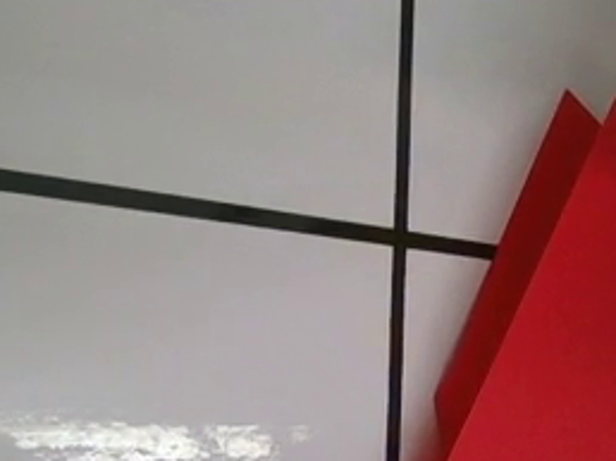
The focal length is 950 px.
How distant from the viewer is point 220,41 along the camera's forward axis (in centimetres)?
19.7

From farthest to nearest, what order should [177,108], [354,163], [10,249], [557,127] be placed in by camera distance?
[557,127] → [354,163] → [177,108] → [10,249]

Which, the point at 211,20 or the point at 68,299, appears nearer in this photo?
the point at 68,299

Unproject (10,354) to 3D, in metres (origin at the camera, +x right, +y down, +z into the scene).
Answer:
(-0.052, 0.022, 0.166)

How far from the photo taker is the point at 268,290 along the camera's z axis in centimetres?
19.6

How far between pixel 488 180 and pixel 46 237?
4.35 inches

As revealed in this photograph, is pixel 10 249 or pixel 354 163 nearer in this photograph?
pixel 10 249

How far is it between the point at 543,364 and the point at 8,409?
0.12m

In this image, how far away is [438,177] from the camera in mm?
225

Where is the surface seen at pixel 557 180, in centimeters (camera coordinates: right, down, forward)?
(6.4, -1.2, 24.5)

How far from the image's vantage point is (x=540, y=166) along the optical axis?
0.797 ft

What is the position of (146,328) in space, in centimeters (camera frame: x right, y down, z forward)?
(-3.1, 1.9, 18.0)

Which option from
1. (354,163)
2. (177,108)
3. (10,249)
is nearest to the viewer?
(10,249)

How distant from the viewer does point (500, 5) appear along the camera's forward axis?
24.2 cm

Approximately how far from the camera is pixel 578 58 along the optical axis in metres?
0.26

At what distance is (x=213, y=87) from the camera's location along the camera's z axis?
19.5 cm

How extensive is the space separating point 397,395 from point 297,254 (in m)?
0.04

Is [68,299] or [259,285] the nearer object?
[68,299]

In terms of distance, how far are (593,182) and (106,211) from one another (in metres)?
0.12

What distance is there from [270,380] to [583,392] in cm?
8.1

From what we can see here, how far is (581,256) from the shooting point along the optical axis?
227 mm

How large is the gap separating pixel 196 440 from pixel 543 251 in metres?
0.10

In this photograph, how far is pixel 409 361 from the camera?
214mm
